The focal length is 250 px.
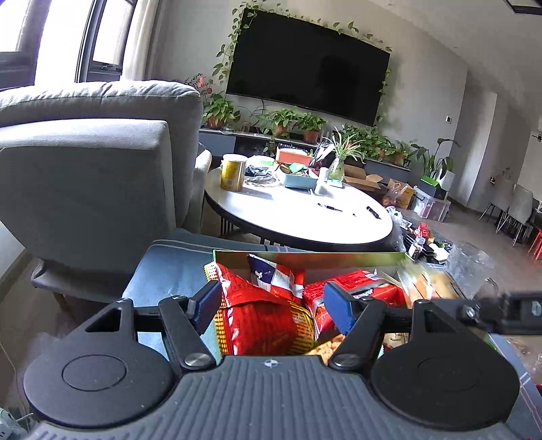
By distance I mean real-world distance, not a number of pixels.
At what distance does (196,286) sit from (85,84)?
429 mm

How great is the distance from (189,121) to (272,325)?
1.293ft

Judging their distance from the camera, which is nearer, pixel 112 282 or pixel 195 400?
pixel 195 400

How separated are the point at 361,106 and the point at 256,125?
1.13 metres

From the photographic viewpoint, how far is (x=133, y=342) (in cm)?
6.1

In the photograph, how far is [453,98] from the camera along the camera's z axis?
2425 mm

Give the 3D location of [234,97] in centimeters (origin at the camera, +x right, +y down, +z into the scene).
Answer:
(-33.3, -120.0, 212.6)

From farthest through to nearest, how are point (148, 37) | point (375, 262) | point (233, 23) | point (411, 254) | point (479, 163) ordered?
1. point (479, 163)
2. point (233, 23)
3. point (148, 37)
4. point (411, 254)
5. point (375, 262)

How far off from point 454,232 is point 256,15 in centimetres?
298.2

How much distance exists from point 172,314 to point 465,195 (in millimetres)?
4643

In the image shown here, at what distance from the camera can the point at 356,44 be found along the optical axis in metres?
1.97

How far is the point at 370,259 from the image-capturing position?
312mm

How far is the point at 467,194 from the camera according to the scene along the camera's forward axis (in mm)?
3267

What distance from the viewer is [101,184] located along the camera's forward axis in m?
0.34

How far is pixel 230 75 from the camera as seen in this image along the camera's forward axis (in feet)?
6.53

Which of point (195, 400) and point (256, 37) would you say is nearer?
point (195, 400)

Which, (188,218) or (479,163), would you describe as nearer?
(188,218)

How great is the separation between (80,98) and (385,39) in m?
2.91

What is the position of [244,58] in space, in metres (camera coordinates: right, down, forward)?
(-0.236, -1.528, 1.926)

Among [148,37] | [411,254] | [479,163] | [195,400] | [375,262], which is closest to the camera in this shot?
[195,400]

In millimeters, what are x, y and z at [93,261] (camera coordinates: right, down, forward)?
(-459, 90, 535)

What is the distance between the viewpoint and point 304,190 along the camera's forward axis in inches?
39.43

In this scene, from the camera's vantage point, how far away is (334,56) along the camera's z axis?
201.6 cm
